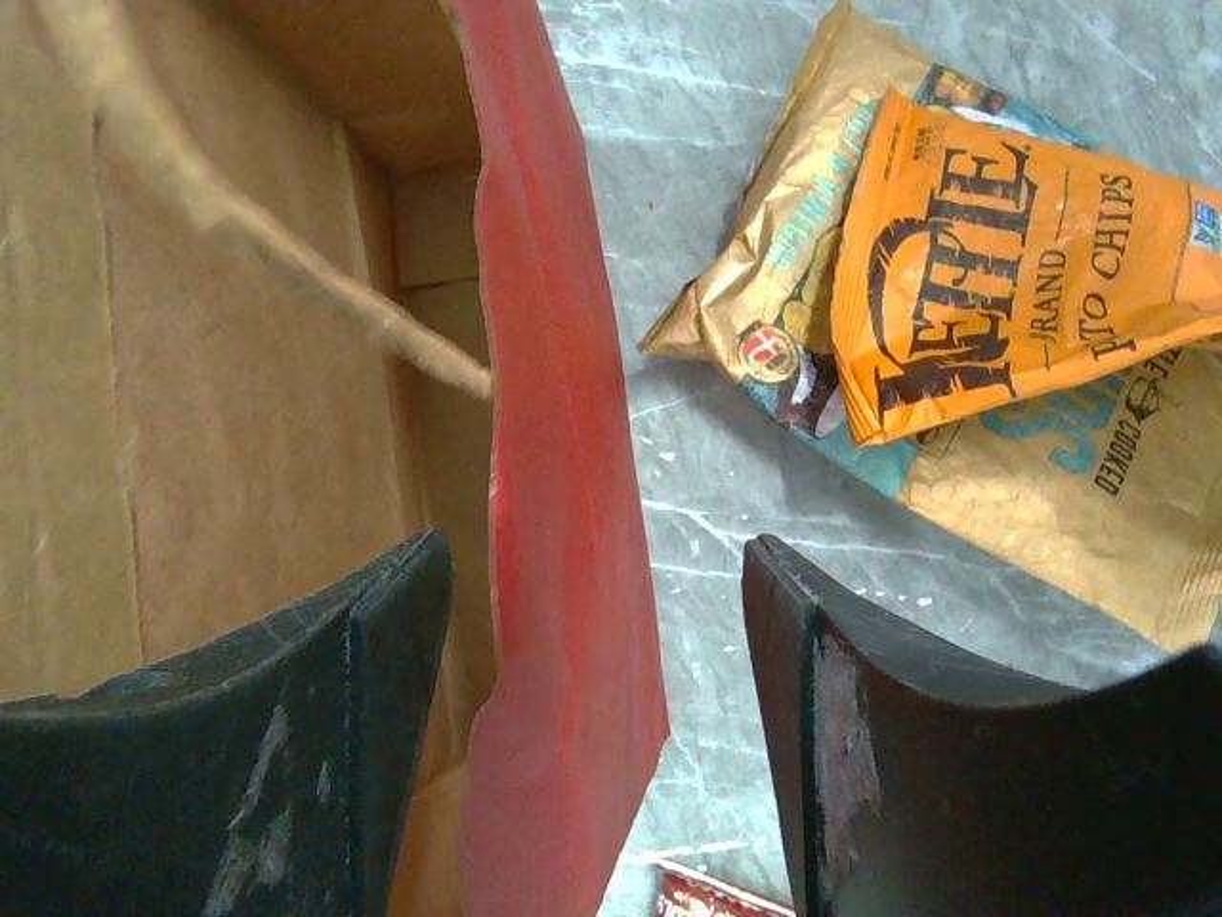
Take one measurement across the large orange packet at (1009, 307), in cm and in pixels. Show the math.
Real size ≈ 12.9 cm
Opposite edges: (841, 257), (1160, 352)
Size in pixels = sqrt((1160 - 841)^2 + (352 - 257)^2) = 333 px
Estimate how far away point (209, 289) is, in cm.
23.7
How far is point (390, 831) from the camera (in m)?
0.112
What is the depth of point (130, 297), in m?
0.202
